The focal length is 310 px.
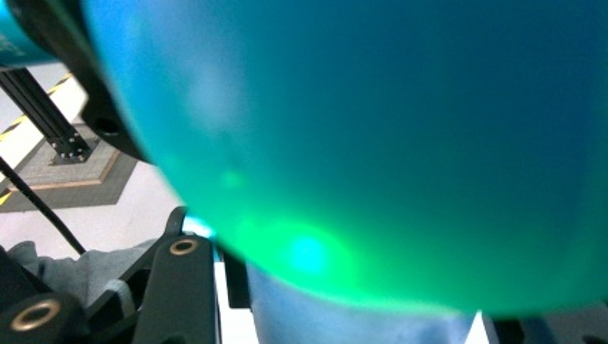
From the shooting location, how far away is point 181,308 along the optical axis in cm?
6.3

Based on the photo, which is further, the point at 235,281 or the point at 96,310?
the point at 235,281

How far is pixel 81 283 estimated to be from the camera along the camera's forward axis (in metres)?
0.32

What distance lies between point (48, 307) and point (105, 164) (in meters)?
1.40

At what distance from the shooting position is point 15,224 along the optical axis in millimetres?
1107

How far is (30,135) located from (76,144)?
36.6cm

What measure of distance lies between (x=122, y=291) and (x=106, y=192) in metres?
1.29

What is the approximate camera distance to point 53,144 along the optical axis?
1.25m

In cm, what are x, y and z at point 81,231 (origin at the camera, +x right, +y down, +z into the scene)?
(-75.2, 20.0, 104.7)

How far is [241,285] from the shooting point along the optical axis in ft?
0.32

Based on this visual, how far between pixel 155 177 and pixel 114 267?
96.0 centimetres

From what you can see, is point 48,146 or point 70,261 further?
point 48,146

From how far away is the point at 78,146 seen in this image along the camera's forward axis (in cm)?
128.4

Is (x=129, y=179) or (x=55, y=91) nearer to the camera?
(x=129, y=179)

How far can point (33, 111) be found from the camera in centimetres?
115.0

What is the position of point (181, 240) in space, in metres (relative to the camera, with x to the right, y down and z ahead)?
(-0.033, 0.018, 0.084)

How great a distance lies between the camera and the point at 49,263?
35.4cm
